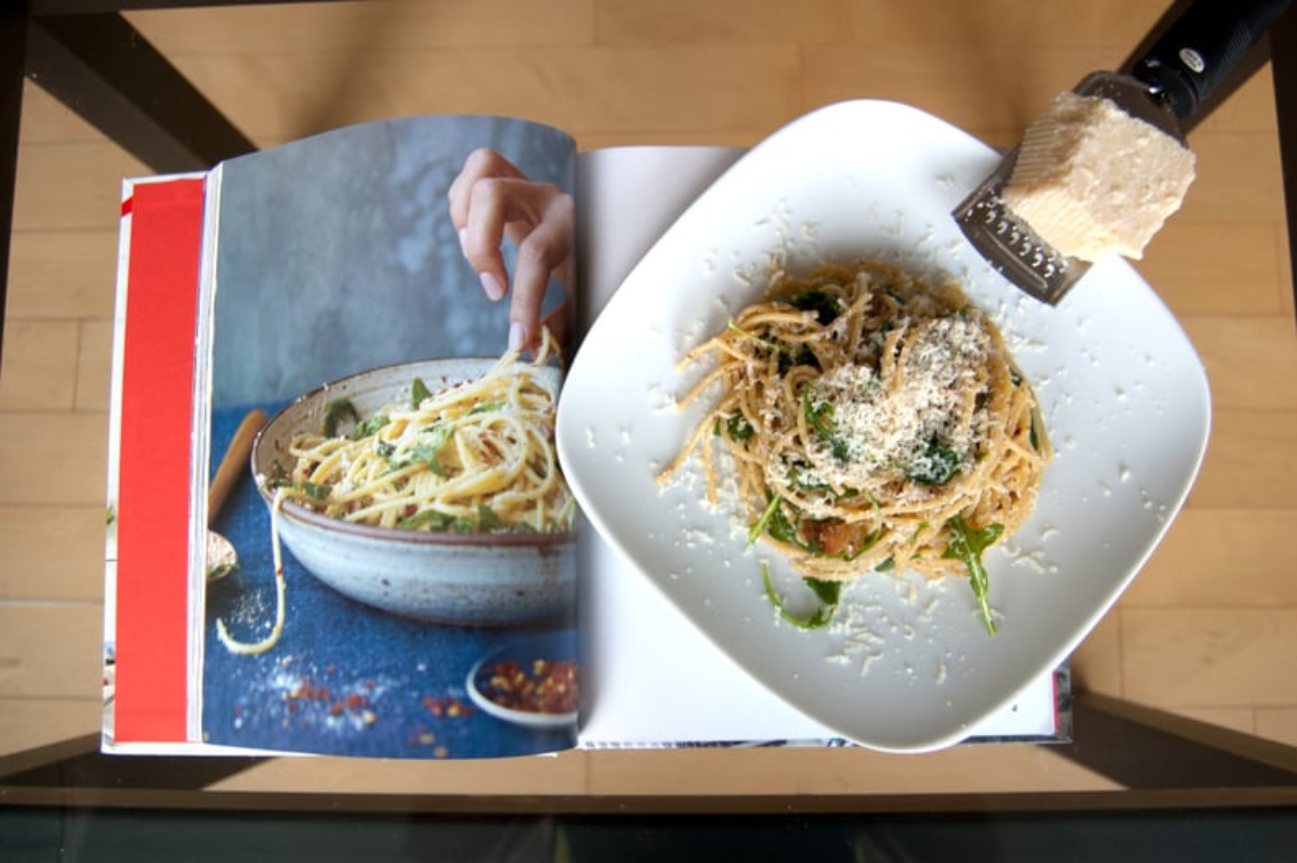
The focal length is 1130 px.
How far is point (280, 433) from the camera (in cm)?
48.0
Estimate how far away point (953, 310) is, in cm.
48.3
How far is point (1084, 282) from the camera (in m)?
0.473
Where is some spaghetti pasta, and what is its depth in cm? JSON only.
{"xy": [868, 426], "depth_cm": 46.1}
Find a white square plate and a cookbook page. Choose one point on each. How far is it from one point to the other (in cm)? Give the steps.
White square plate: at (896, 618), depth ≈ 48.5 cm
Cookbook page: at (379, 460), depth ≈ 46.9 cm
Difference in the image plane ≈ 22.8 cm
Depth difference = 48.5 - 46.9 = 1.6 cm
Straight-line distance = sqrt(difference in the image plane^2 + depth difference^2) = sqrt(22.8^2 + 1.6^2) = 22.9 cm
